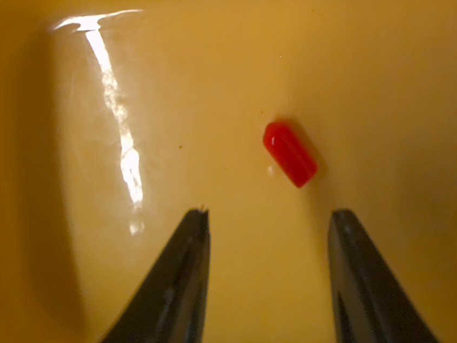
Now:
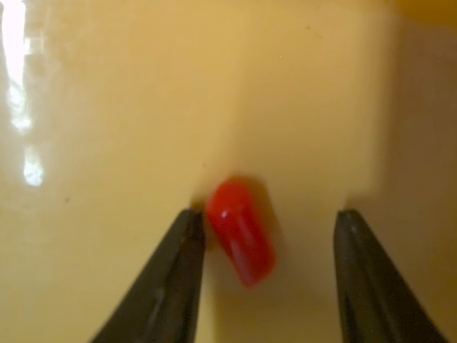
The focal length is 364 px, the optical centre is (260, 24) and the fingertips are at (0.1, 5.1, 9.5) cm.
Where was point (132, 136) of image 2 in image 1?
[213, 99]
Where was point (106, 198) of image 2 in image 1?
[203, 143]
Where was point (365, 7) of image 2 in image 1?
out of view
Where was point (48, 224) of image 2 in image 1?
[172, 164]
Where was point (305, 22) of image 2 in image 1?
[309, 6]
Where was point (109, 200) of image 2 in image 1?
[205, 144]
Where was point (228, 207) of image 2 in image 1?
[278, 136]
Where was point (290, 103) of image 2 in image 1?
[307, 62]
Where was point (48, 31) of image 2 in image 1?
[159, 41]
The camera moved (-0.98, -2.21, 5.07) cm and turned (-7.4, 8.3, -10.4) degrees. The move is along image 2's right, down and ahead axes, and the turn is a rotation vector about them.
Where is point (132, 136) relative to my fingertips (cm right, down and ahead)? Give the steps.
Same point in image 1: (213, 99)
Lens distortion: small
Without the rotation = (213, 99) rotated by (7.4, -8.3, 10.4) degrees = (151, 38)
Shift in y = 38 - 136 = -98 px
Pixels from centre = 38 - 24 = 14 px
Depth = (focal length * move down - pixels from centre * move ahead) / shift = (364 * (-2.21) - 14 * 5.07) / (-98) = (-804.44 - 70.98) / (-98) = -875.42 / (-98) = 8.9 cm
Right of the camera ≈ -3.2 cm
Down from the camera ≈ 2.6 cm
Offset = (right, down, depth) - fingertips = (-3.2, 2.6, 8.9) - (0.1, 5.1, 9.5) = (-3.3, -2.5, -0.6) cm
If I closed now, would that point be between the fingertips? no
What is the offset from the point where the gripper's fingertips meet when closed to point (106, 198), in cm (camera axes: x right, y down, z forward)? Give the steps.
Same point in image 1: (203, 143)
Lens distortion: small
Without the rotation = (203, 143) rotated by (7.4, -8.3, 10.4) degrees = (134, 79)
Shift in y = 79 - 198 = -119 px
Pixels from centre = 79 - 24 = 55 px
Depth = (focal length * move down - pixels from centre * move ahead) / shift = (364 * (-2.21) - 55 * 5.07) / (-119) = (-804.44 - 278.85) / (-119) = -1083.29 / (-119) = 9.1 cm
Right of the camera ≈ -3.9 cm
Down from the camera ≈ 4.1 cm
Offset = (right, down, depth) - fingertips = (-3.9, 4.1, 9.1) - (0.1, 5.1, 9.5) = (-4.0, -1.0, -0.4) cm
If I closed now, would that point be between the fingertips? maybe
